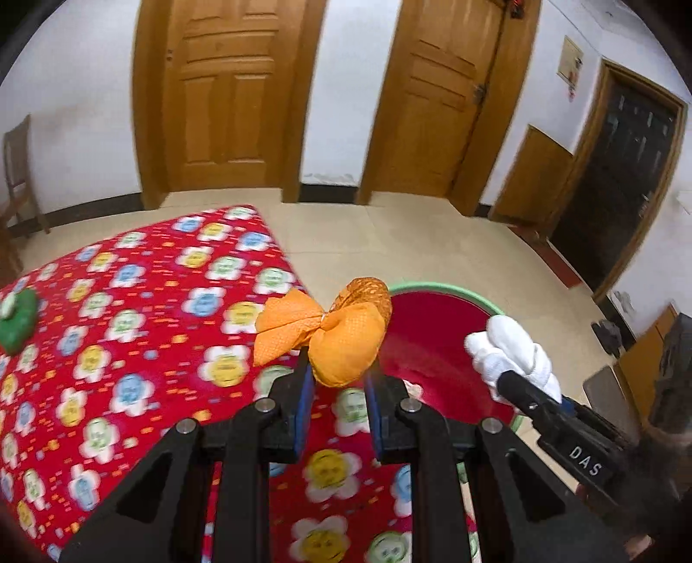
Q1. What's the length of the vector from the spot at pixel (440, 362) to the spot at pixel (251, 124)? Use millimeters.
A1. Close to 1544 millimeters.

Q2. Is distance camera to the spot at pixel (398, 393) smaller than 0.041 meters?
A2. No

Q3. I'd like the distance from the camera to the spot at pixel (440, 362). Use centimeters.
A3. Depth: 41.3 centimeters.

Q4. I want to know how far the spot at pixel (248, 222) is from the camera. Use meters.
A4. I'd estimate 0.328 meters.

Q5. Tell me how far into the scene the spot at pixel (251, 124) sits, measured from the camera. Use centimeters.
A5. Estimated at 127.7 centimeters.

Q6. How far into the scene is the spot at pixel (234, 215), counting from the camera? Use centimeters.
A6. It's 33.6 centimeters away.

